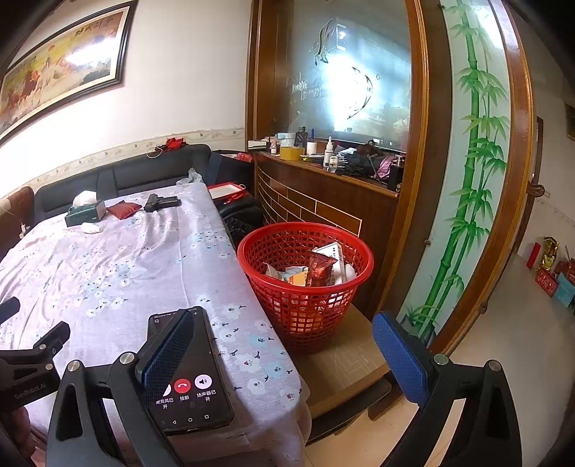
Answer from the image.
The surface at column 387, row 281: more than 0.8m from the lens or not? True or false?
false
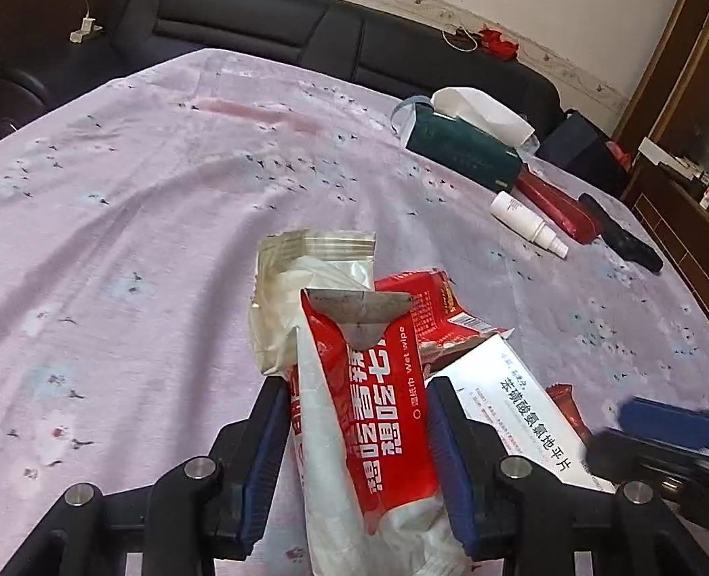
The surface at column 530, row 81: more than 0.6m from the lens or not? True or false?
true
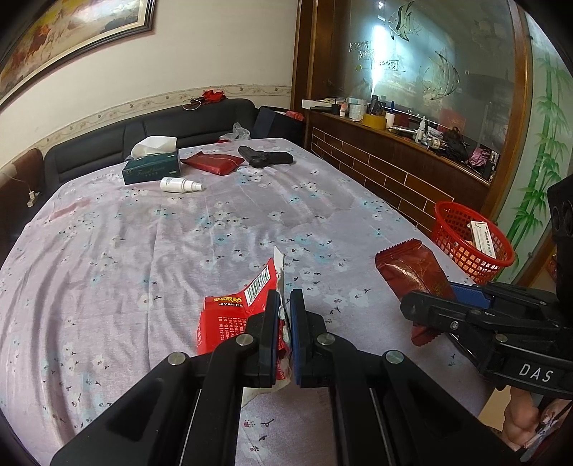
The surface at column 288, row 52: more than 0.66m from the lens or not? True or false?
true
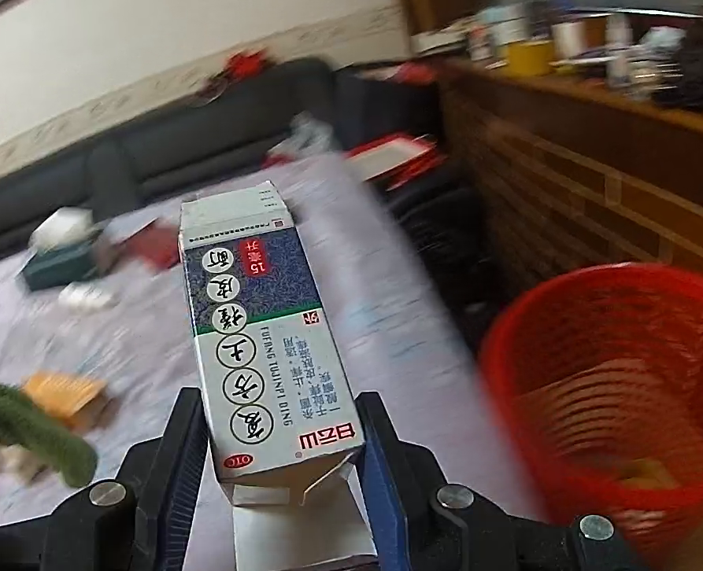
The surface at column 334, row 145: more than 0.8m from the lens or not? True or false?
true
